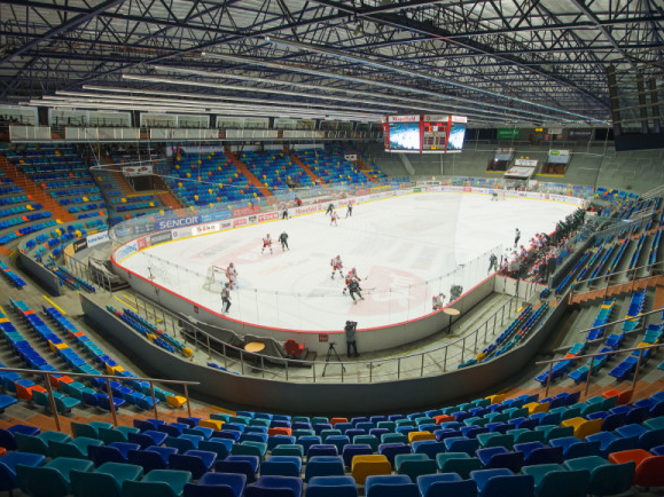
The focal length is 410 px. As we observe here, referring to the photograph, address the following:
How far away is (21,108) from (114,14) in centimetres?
1915

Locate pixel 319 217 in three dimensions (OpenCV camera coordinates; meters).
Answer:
(-0.89, -2.36, 30.54)

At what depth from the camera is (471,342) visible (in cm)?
1205

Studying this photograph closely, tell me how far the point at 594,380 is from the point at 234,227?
2239 cm

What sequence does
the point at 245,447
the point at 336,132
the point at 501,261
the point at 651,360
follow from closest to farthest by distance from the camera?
the point at 245,447 → the point at 651,360 → the point at 501,261 → the point at 336,132

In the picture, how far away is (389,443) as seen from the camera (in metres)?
5.35

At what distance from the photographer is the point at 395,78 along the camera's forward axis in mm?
21520

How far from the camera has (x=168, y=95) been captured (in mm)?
22005

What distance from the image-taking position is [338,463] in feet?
14.3

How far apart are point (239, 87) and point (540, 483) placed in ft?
64.5

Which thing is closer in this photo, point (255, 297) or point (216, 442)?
point (216, 442)

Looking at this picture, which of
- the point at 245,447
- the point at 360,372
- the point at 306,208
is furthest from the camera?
the point at 306,208

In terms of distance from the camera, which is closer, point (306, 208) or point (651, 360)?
point (651, 360)

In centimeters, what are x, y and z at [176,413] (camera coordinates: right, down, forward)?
(-304, 325, 818)

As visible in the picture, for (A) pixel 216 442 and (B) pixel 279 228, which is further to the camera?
(B) pixel 279 228

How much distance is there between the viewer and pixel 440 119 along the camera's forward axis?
24.8m

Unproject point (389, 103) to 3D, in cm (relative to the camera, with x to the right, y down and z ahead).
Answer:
(371, -930, 2601)

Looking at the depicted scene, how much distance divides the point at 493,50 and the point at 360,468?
13.6 metres

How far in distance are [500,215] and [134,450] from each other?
29718 mm

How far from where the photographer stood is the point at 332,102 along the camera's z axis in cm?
3223

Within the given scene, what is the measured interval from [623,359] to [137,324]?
41.6 ft

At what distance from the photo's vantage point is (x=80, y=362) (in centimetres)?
963

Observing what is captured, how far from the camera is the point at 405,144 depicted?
1045 inches
